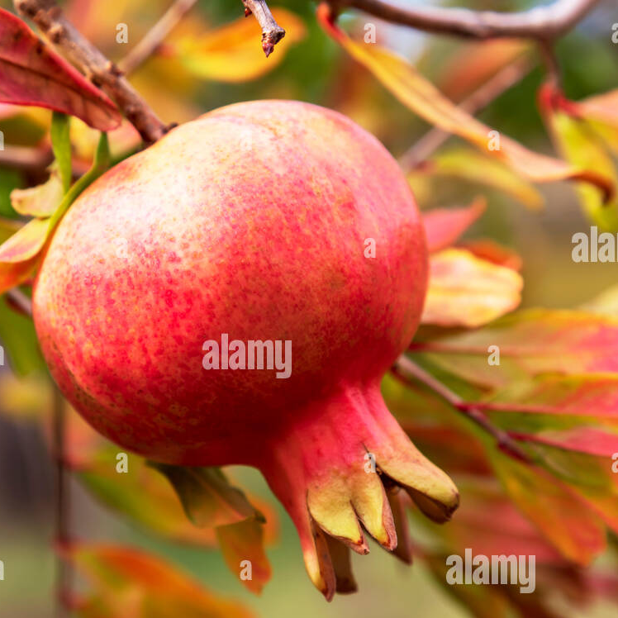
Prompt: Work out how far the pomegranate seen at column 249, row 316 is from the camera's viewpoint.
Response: approximately 25.3 centimeters

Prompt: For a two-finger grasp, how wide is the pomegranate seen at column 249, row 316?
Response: approximately 8.5 centimeters

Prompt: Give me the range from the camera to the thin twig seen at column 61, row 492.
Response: approximately 38.6 centimeters

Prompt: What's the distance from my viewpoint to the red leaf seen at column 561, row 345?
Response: approximately 33.1 centimeters

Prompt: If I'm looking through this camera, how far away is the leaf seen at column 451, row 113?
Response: approximately 31.9 centimeters

